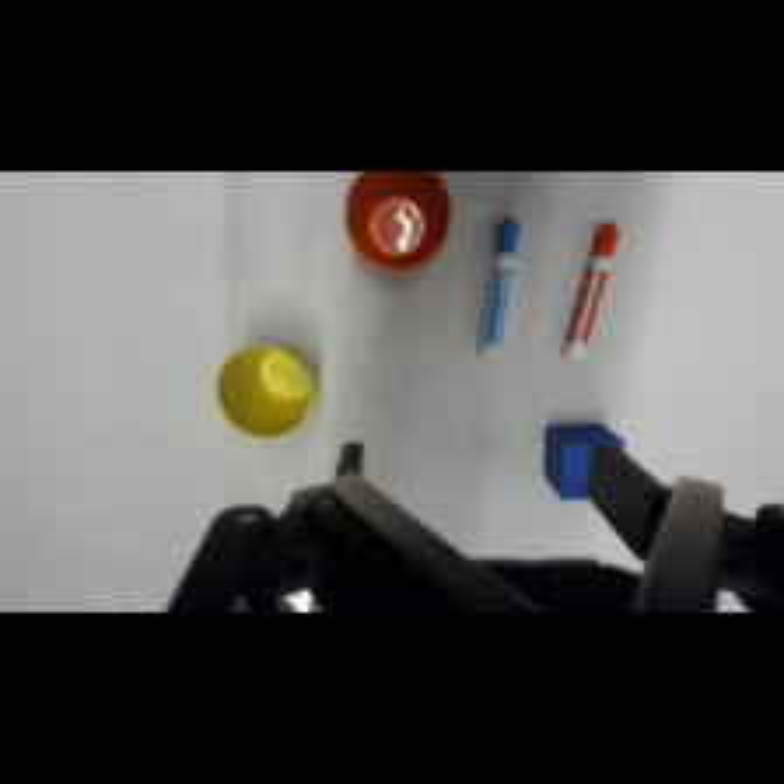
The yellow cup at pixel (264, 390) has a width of 4 inches.
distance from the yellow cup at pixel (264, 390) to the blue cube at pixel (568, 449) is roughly 12 inches
